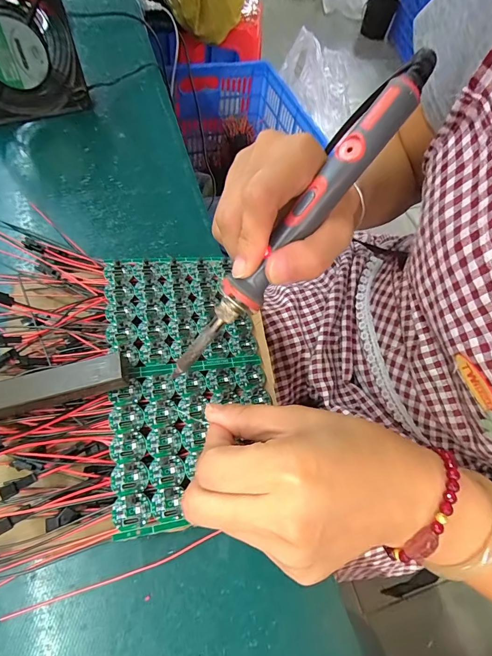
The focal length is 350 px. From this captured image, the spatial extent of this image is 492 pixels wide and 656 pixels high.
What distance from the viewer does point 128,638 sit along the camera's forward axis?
0.184 metres

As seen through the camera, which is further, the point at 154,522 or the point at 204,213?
the point at 204,213

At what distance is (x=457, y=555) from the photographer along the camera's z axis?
17.8 cm

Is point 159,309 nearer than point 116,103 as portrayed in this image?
Yes

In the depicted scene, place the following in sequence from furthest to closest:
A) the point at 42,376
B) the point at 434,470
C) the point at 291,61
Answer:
the point at 291,61, the point at 42,376, the point at 434,470

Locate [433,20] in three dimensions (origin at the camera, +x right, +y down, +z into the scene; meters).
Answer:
(0.148, -0.242, 0.288)

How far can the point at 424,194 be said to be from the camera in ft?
0.857

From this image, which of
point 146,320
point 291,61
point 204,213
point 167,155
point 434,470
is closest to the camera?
point 434,470

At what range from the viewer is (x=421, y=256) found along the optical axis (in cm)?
26.1

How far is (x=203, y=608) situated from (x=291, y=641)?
52 mm

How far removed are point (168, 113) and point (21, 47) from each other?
0.159m

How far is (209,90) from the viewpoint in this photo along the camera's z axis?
1211mm

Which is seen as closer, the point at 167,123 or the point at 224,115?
the point at 167,123

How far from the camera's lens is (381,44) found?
219.1 cm

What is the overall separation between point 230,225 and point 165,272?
115 mm

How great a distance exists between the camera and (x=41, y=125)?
1.367 ft

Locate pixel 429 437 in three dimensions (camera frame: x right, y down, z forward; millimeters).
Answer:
(179, 107, 338)

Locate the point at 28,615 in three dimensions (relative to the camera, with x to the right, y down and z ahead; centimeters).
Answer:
(-12.1, 16.0, 18.6)

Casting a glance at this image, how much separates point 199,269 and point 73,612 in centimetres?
24.4

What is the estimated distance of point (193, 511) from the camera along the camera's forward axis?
0.517ft

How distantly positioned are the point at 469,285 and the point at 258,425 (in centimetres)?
15.0

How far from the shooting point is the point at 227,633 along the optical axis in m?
0.189

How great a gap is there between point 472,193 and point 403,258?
17.2 centimetres
